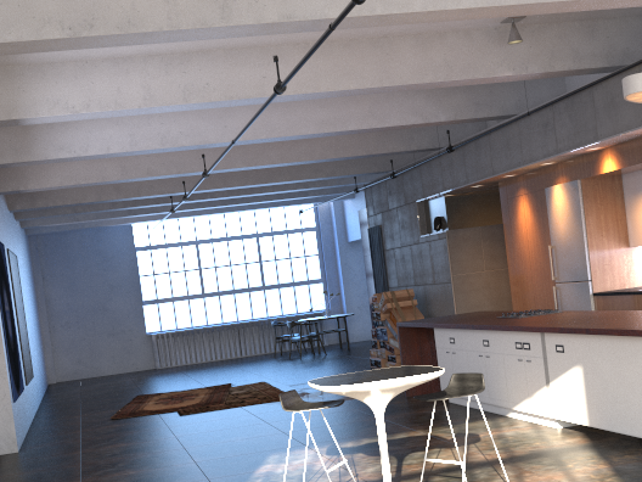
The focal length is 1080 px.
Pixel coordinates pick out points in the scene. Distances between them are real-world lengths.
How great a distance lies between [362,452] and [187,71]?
13.3 ft

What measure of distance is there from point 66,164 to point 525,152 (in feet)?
22.1

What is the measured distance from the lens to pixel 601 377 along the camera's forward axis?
8678 millimetres

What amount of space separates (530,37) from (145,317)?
1666 cm

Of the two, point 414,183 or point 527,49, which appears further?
point 414,183

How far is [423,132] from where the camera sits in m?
17.2

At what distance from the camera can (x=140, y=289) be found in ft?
86.3

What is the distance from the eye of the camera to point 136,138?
13.4 metres

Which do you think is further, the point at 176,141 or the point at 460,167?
the point at 460,167

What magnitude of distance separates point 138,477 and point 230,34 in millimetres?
4234

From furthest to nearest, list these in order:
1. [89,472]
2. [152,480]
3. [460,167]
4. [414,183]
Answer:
[414,183], [460,167], [89,472], [152,480]

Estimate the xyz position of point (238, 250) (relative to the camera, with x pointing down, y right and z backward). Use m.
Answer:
(0.24, -2.05, -26.91)

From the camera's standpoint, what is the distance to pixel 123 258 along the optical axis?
26.2 metres

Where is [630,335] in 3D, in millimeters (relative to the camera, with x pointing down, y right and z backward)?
(695, 2276, -7908)

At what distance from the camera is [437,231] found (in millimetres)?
17323

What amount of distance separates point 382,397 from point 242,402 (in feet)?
28.9

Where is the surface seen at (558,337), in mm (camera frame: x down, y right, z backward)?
(846, 2076, -9384)

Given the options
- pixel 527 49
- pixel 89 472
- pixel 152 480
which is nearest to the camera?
pixel 152 480

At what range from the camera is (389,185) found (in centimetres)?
1938

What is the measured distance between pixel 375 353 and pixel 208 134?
21.6 ft

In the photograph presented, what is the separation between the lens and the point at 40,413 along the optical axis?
703 inches

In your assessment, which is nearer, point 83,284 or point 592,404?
point 592,404

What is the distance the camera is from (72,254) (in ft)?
85.0
